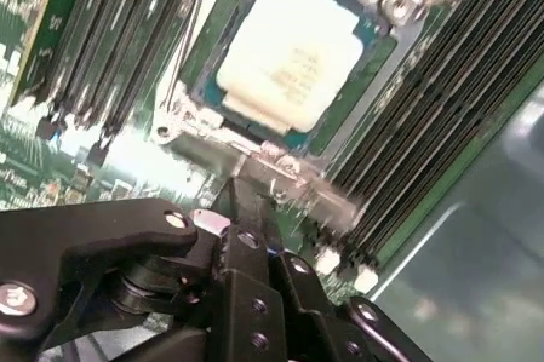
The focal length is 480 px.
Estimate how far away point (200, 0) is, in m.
0.17
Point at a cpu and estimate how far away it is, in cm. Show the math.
Position in the image: (290, 55)
Edges: (239, 28), (341, 88)
Size in pixels = sqrt((341 - 239)^2 + (88 - 28)^2) = 118 px
Physical size: about 4.4 cm
Distance = focal length * physical size / size in pixels = 480 * 4.4 / 118 = 17.9 cm
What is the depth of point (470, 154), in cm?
19.8
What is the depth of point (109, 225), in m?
0.10
